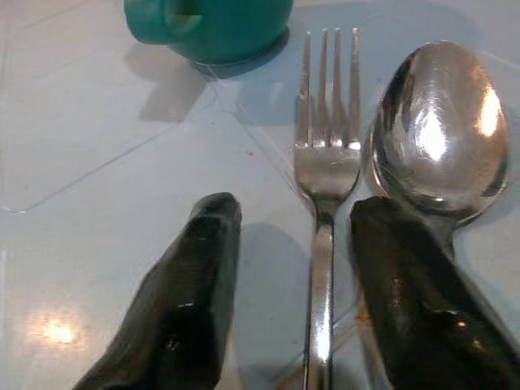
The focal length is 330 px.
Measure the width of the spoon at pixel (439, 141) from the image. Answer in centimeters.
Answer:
Approx. 4.6 centimeters.
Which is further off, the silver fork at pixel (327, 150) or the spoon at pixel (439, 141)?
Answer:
The silver fork.
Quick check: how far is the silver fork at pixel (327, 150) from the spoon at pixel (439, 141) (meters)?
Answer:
Approx. 0.036 meters.
